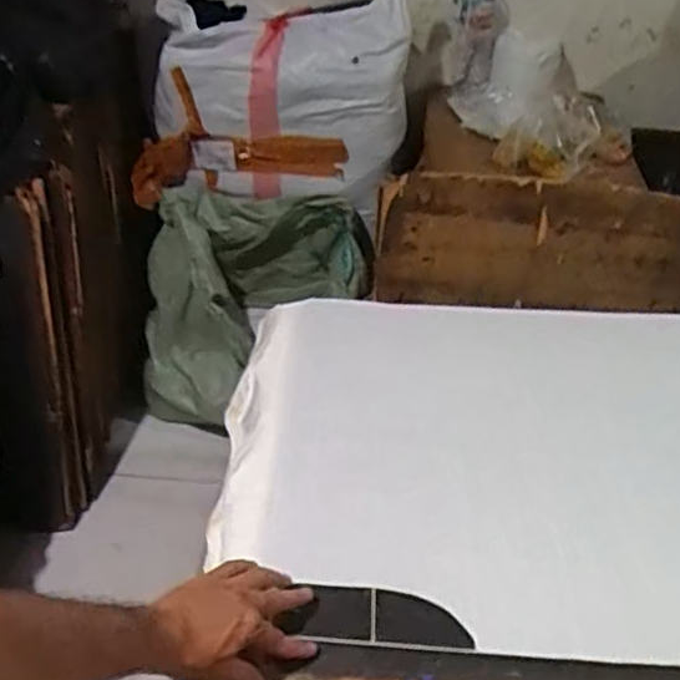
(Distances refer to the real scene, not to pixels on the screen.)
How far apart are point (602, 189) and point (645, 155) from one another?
85.5 centimetres

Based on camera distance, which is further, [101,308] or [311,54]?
[101,308]

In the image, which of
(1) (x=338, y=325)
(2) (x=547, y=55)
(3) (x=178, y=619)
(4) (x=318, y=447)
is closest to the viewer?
(3) (x=178, y=619)

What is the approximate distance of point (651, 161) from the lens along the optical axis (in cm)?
213.8

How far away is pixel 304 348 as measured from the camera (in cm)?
106.6

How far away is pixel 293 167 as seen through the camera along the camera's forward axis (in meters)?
1.825

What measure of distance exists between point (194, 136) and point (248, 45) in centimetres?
24.3

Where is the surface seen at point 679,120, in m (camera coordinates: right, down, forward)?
(0.913, -0.591, 2.052)

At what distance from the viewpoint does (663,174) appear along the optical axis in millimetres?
2169

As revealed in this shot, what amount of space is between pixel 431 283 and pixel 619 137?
60.9 centimetres

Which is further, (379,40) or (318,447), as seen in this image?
(379,40)

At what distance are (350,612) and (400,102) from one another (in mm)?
1294

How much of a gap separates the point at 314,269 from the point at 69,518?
84.1cm

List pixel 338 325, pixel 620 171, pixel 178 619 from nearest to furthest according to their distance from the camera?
pixel 178 619 < pixel 338 325 < pixel 620 171

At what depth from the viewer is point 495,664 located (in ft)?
2.416

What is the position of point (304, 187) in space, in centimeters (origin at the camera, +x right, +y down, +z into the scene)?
(-8.5, -36.5, 184.1)

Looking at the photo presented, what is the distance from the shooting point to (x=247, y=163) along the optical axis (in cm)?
183.4

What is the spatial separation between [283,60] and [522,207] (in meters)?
0.651

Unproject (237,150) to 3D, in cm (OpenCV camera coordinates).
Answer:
(-24.4, -45.1, 182.8)

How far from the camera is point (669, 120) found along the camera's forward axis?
206.1cm

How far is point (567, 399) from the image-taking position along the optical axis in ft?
3.557

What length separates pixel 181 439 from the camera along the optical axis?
1.932 m
